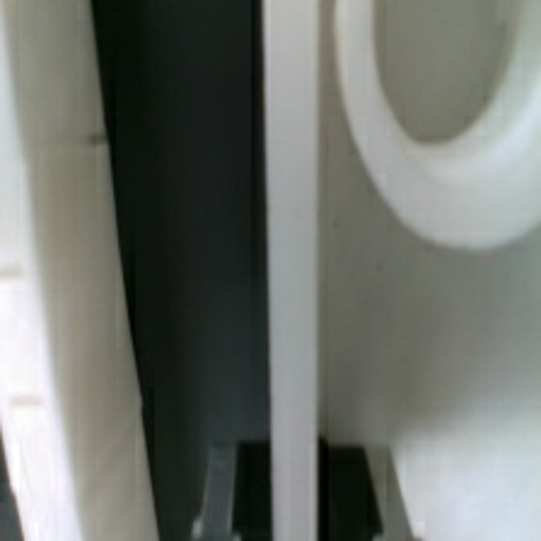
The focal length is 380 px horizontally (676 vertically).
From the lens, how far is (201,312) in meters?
0.119

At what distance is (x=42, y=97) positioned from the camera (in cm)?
7.1

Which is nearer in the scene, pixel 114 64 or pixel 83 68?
pixel 83 68

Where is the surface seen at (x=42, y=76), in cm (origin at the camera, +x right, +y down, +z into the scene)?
(-4.4, -2.0, 7.2)

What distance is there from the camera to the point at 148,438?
131mm

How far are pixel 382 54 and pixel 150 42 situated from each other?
6.9 centimetres

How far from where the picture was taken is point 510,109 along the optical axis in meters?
0.066

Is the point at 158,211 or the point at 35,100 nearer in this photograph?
the point at 35,100

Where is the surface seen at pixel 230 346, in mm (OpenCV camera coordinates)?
(-14, 14, 118)

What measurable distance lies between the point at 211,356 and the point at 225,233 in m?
0.024

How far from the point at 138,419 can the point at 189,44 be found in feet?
0.229

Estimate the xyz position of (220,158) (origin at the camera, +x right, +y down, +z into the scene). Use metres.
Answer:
(-0.015, -0.017, 0.110)

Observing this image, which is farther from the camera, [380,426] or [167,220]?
[167,220]

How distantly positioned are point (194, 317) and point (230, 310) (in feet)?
0.041

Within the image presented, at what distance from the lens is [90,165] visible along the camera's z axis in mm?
82

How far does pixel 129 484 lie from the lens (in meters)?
0.117

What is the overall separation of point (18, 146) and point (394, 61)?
81 mm

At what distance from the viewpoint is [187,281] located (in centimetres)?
11.9

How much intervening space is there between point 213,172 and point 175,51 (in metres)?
0.022

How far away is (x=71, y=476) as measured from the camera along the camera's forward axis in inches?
3.03

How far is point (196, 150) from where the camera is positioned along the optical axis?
11.1 cm
